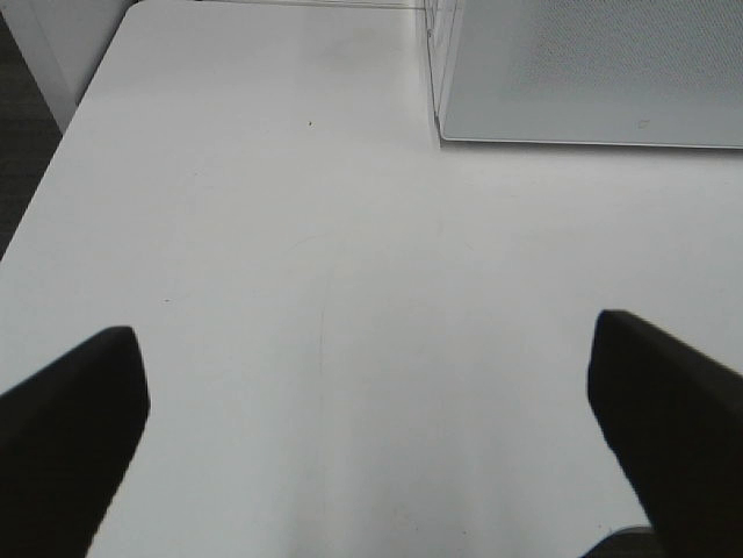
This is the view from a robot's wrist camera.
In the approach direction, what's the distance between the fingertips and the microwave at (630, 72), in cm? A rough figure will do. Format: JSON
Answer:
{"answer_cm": 39}
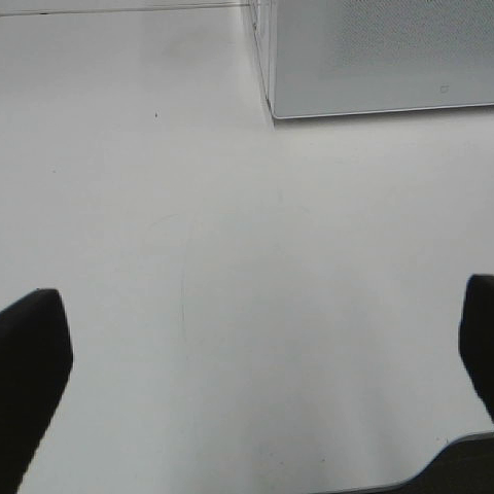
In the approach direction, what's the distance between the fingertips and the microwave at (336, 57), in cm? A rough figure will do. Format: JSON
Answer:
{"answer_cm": 40}
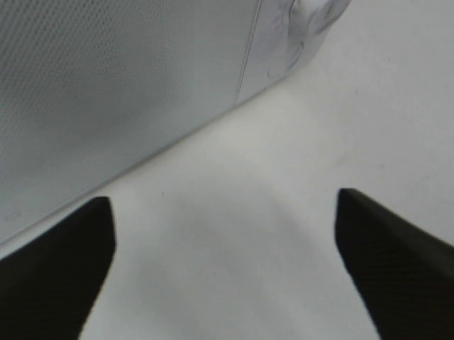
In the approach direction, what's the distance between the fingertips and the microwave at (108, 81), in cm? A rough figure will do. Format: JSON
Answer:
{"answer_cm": 6}
